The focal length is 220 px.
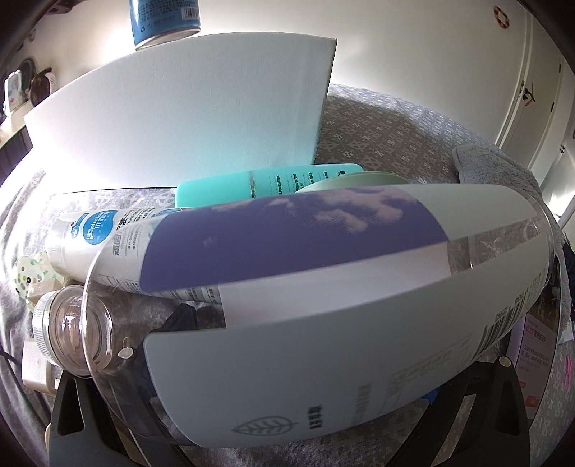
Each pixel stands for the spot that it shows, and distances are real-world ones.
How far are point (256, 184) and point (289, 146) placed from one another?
40mm

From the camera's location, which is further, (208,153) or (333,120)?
(333,120)

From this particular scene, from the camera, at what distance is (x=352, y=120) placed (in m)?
0.284

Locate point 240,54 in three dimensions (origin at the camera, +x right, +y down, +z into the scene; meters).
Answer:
(-0.025, -0.107, 0.092)

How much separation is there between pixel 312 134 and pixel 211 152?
74mm

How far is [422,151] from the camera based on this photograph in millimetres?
247

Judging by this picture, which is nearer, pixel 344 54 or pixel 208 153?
pixel 208 153

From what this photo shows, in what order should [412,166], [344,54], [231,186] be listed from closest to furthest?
[231,186], [412,166], [344,54]

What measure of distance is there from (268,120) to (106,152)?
14.6 centimetres

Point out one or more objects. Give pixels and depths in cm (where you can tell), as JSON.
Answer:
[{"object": "purple-and-pale label", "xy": [306, 287]}, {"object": "teal bottle", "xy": [272, 179], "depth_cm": 13.4}, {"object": "blue logo", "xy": [104, 230]}]

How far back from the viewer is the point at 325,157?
8.37 inches

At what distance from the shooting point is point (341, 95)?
36.6 centimetres

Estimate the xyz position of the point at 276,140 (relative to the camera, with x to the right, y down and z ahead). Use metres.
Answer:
(-0.005, -0.068, 0.143)

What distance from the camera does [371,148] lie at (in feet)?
0.772

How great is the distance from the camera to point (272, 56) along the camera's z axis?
0.095 metres

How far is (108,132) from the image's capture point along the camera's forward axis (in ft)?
0.395

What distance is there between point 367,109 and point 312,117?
27.8 cm

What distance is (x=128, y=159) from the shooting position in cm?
14.7
